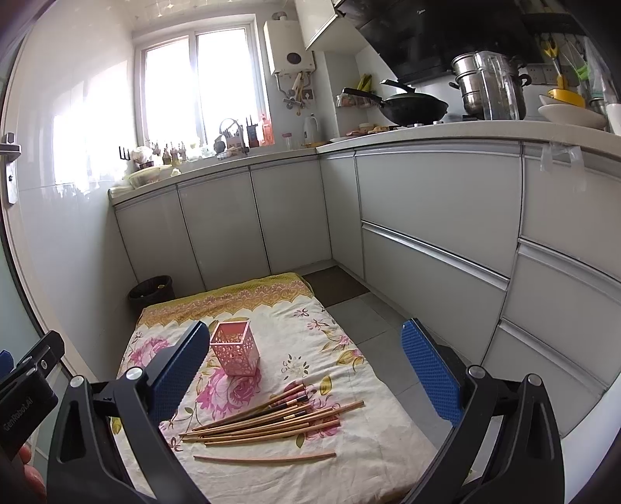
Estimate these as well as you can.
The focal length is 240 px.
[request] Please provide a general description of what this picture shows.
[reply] The picture shows a kitchen with pale cabinets and cookware on the counter, while a pink holder and a group of thin sticks lie on a floral cloth in front of a gripper with blue pads.
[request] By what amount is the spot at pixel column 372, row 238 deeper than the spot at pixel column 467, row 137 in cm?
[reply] 59.4 cm.
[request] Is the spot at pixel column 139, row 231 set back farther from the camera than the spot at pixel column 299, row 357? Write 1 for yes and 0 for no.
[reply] 1
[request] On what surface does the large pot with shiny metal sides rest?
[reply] On the kitchen countertop.
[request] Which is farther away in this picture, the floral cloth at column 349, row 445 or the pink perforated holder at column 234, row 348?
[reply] The pink perforated holder.
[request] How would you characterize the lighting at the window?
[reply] The window is very bright and appears overexposed.
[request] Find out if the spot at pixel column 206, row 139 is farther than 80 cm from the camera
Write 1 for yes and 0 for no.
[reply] 1
